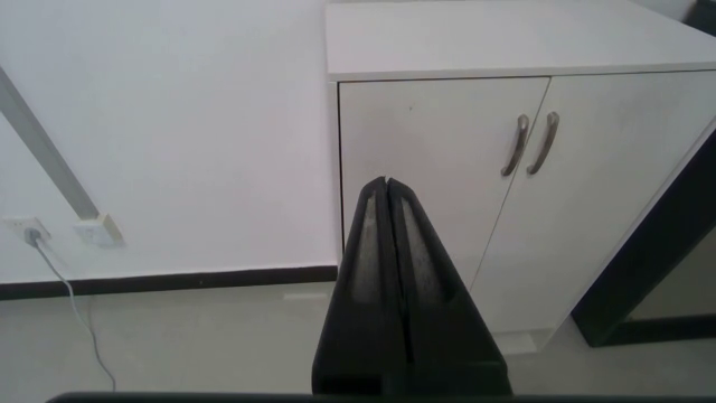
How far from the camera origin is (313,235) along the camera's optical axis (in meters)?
1.058

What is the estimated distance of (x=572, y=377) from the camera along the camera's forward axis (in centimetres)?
102.1

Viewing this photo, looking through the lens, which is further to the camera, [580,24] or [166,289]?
[166,289]

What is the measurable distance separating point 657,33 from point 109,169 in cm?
105.8

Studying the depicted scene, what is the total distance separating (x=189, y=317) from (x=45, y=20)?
808 millimetres

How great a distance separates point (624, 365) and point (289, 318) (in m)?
0.988

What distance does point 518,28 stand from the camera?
0.518m

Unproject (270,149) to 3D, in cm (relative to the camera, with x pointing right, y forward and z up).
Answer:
(-19.7, 83.7, 12.8)

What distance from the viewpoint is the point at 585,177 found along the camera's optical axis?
57.1 cm

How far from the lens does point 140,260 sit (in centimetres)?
106.5

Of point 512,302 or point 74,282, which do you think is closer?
point 512,302

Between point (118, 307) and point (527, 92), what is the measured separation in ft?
4.081

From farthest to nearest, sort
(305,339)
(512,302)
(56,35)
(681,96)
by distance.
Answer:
(305,339) > (512,302) > (56,35) > (681,96)

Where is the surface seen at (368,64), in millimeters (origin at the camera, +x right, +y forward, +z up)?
(14, 418, 161)

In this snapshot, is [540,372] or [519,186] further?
[540,372]

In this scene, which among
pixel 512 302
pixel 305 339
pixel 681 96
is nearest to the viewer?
pixel 681 96

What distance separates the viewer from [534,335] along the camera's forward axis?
3.404ft

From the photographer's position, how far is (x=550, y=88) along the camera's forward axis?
0.456 metres

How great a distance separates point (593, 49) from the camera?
0.471 m

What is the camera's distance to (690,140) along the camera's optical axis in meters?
0.538

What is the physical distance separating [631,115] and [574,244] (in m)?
0.279

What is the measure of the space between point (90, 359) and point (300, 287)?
611 millimetres

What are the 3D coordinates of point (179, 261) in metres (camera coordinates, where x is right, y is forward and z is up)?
(-0.522, 1.081, -0.164)
